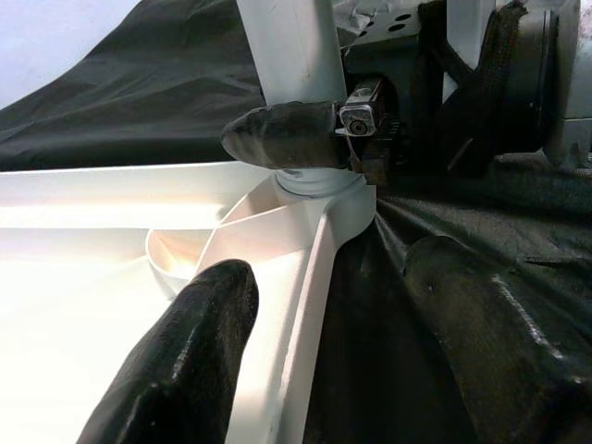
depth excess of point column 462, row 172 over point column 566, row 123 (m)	0.026
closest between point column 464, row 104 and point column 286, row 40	point column 464, row 104
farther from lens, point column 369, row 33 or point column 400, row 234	point column 400, row 234
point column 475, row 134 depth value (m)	0.125
